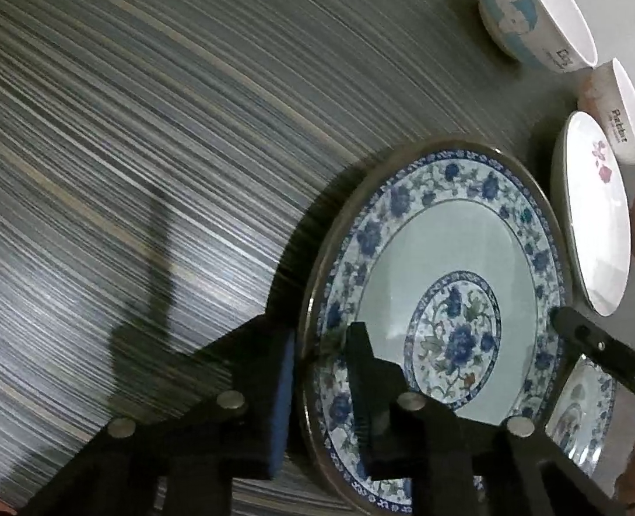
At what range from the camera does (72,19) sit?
0.345ft

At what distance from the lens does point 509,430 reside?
6.8 cm

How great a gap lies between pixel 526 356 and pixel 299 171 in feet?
0.60

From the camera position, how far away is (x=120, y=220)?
0.393ft

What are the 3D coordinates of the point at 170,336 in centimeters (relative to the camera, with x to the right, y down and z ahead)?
(-5.6, 3.0, 12.7)

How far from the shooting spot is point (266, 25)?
0.15 metres

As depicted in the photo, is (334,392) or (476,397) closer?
(334,392)

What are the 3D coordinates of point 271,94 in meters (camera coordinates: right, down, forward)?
(-0.021, -0.072, 0.147)

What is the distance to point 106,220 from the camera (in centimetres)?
11.7

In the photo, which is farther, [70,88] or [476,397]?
[476,397]

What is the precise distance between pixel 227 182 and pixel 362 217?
0.182ft

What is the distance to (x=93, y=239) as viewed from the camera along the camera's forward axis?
0.12 metres

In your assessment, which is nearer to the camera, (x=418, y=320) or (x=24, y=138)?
(x=24, y=138)

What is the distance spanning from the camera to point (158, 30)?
124 millimetres

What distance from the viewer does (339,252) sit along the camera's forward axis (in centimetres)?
13.5

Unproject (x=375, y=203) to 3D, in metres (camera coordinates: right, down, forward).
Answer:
(0.024, -0.022, 0.144)

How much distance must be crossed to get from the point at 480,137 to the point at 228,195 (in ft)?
0.54

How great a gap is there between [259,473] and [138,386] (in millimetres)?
79

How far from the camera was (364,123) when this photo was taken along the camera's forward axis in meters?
0.17

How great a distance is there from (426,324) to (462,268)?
3.6cm

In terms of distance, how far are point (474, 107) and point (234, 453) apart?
23.4cm
